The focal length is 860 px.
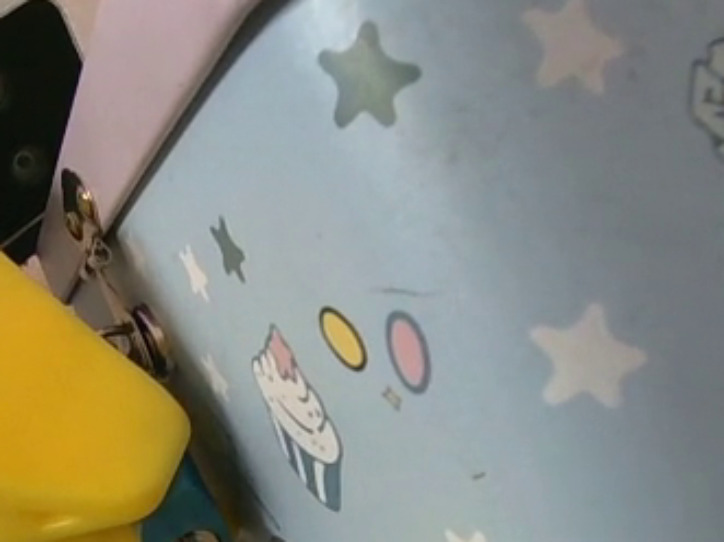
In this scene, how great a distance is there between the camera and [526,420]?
0.200ft

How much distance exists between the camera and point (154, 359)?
0.11 metres

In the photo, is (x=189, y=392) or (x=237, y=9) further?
(x=189, y=392)

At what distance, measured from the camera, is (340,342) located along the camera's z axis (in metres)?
0.07

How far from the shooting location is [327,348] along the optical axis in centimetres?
7.4

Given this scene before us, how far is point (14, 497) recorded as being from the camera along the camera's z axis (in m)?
0.09

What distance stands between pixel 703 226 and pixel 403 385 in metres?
0.02

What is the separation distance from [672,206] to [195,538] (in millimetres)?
69

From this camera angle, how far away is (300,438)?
0.275 ft

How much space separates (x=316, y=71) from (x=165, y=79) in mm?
22

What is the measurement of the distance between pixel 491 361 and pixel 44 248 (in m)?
0.10

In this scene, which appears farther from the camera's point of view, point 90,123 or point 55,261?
point 55,261

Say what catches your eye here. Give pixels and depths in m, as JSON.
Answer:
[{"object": "tiny dark teal padlock", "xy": [187, 505], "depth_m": 0.101}]

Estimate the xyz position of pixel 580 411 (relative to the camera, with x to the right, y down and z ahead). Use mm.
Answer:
(15, 10, 60)

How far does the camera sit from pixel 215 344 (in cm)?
9.3

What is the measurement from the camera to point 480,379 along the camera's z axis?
62 mm

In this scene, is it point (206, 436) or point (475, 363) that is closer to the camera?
point (475, 363)

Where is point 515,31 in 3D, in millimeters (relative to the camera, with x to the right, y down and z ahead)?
(10, -16, 60)
